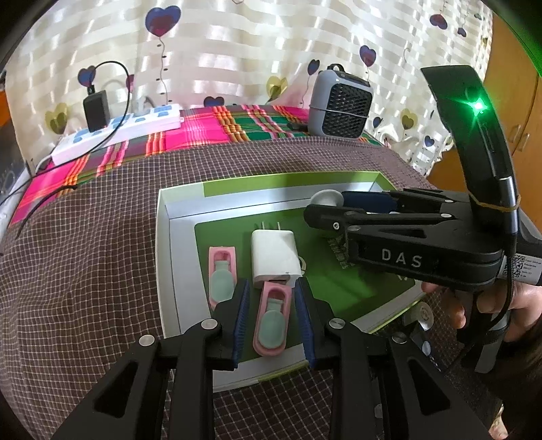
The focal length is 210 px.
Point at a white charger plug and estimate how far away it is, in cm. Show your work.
Pixel: (274, 257)
Endpoints: (251, 259), (298, 257)
Size in the image = √((298 − 251)² + (259 − 257)²) = 47 px
Actual size ≈ 3.2 cm
Distance from the camera = focal length × actual size / size in the image = 210 × 3.2 / 47 = 14.3 cm
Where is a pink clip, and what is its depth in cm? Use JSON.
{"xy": [271, 325], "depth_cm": 10.6}
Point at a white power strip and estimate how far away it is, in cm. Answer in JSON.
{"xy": [119, 132], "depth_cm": 24.2}
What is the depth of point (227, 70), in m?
0.32
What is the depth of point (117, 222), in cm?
15.9
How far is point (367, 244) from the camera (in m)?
0.09
